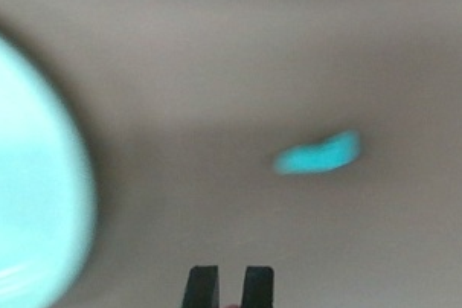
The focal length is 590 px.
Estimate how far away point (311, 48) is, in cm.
27.7
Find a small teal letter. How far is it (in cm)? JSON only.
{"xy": [316, 153], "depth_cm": 28.9}
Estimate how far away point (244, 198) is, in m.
0.31
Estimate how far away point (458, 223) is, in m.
0.30
